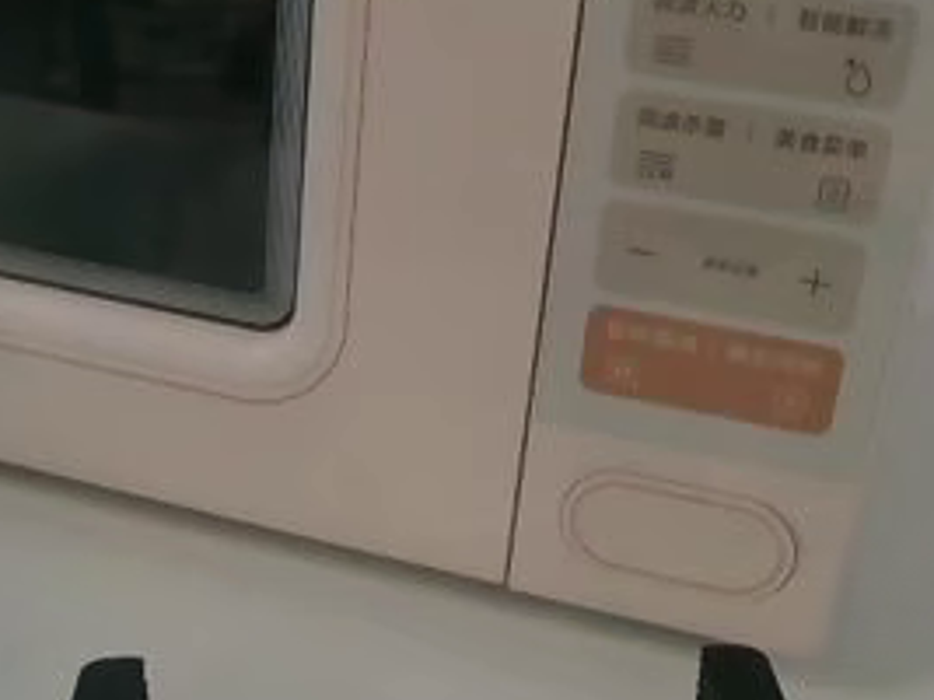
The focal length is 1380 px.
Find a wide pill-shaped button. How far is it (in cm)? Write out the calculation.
Location: (676, 530)
Edges: (565, 511), (795, 557)
Apparent span = sqrt((795 - 565)**2 + (557 - 511)**2) = 235 px
Physical span ~ 5.6 cm
Depth = focal length * physical span / apparent span = 1380 * 5.6 / 235 = 32.9 cm
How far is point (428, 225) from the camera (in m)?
0.333
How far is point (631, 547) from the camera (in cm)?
34.6
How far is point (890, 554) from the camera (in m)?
0.412
